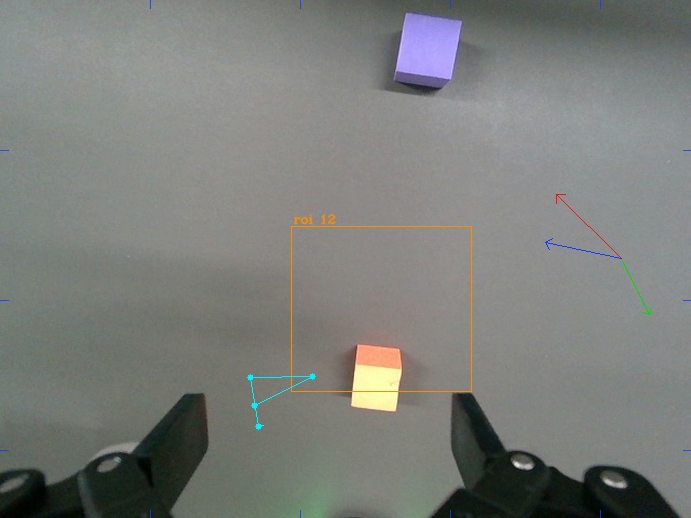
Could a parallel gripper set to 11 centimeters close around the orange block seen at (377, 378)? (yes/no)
Yes

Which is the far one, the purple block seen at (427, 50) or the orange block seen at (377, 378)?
The orange block

